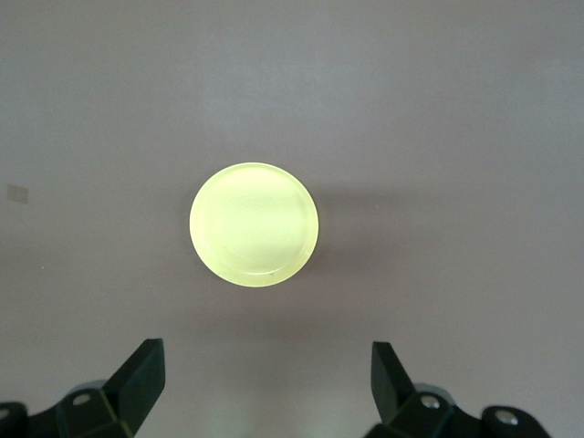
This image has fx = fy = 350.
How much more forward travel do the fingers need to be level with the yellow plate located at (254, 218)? 365 mm
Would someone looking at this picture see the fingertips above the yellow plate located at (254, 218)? no
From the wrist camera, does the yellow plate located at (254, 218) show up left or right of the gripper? left
